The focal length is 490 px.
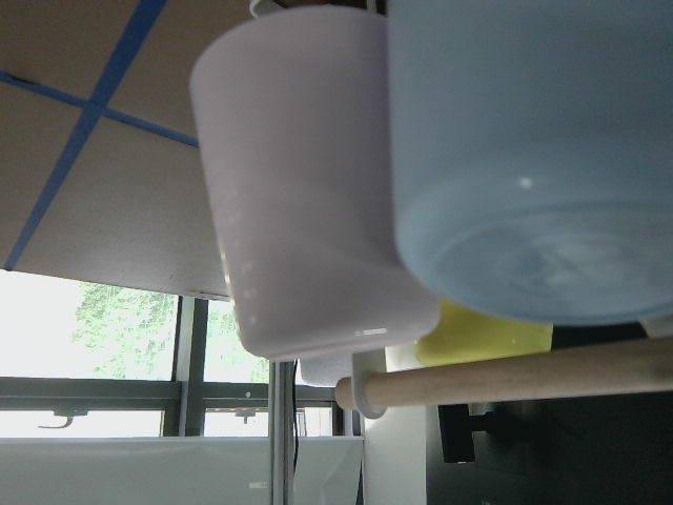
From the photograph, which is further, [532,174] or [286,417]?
[286,417]

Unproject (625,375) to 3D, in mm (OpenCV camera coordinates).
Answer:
(74, 32, 125)

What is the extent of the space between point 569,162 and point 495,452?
65.6 centimetres

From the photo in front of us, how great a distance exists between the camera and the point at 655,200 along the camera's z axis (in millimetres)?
61

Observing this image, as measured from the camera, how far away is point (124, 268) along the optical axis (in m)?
0.581

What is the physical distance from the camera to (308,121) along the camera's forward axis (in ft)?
0.369

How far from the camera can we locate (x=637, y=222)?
0.214ft

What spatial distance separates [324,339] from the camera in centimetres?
12.0

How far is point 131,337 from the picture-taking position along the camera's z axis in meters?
2.036

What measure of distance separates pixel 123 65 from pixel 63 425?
6.367ft

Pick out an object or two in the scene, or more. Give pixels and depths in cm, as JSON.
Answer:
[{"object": "pale cup", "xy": [304, 189], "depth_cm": 11.4}, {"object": "light blue cup", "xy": [536, 157], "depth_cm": 6.2}]

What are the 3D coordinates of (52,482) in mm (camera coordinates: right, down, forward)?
(-925, 749, 1565)

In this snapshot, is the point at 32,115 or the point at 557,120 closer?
the point at 557,120

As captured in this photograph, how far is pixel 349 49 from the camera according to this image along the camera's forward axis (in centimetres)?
11.1

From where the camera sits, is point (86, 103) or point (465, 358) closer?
point (465, 358)

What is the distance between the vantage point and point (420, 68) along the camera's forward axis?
7.9 centimetres

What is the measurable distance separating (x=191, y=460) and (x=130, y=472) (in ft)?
0.745

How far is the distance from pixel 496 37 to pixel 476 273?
3.7cm
